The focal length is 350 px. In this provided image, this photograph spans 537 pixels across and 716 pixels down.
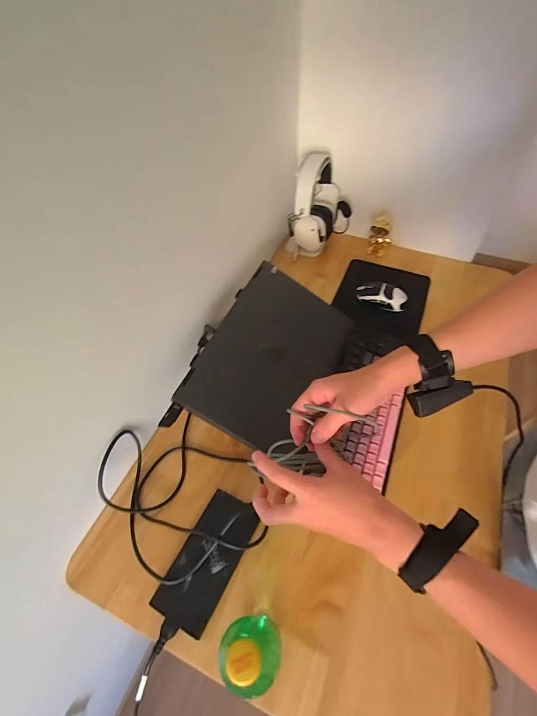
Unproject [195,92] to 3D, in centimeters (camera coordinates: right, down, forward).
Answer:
(-12.0, -43.4, 57.1)

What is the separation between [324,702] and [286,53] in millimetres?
907

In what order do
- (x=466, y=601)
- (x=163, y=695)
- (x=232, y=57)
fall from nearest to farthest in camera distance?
(x=466, y=601) < (x=232, y=57) < (x=163, y=695)

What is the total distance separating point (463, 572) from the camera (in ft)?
1.040

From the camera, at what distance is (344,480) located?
38.7cm

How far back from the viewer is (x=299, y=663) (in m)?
0.463

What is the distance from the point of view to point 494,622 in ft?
0.965

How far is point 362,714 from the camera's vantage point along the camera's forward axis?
0.435 meters

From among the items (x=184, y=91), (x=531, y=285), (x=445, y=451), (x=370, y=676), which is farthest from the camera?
(x=445, y=451)

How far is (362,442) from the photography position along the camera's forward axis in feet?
2.011

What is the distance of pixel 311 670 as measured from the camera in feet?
1.510

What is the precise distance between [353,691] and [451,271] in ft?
2.952

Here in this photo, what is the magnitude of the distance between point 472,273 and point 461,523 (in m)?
0.764

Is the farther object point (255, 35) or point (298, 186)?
point (298, 186)

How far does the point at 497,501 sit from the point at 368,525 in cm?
36.4

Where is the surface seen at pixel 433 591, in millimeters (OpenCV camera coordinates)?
(153, 218, 324)

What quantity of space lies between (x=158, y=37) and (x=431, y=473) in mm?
772

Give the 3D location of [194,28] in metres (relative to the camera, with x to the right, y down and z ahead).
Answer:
(-0.091, -0.406, 0.430)

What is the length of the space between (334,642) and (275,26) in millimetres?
829

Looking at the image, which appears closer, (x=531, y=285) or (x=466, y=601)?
(x=466, y=601)

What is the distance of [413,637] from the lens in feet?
1.574

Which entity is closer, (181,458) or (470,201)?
(181,458)

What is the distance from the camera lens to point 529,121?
0.754 m
